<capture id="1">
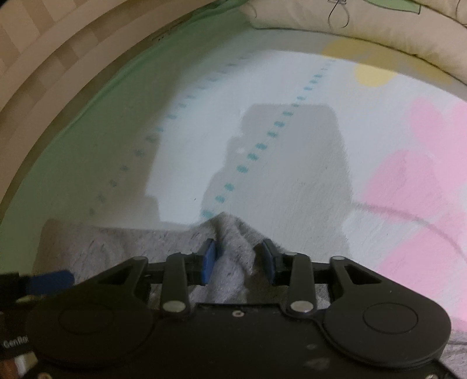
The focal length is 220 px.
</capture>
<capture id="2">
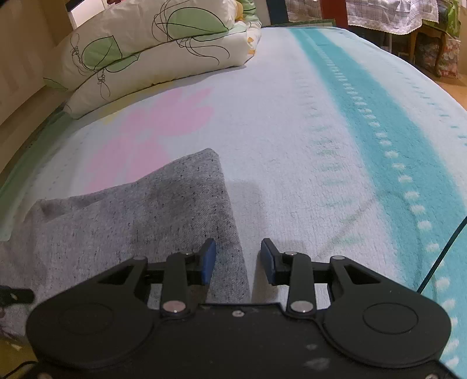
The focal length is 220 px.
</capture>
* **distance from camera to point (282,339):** 2 inches
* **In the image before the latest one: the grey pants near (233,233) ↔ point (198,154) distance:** 5 inches
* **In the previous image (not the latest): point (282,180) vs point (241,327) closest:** point (241,327)
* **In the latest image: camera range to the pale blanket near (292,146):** 9 inches
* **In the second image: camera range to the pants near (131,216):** 7 inches
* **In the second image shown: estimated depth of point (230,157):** 9 inches
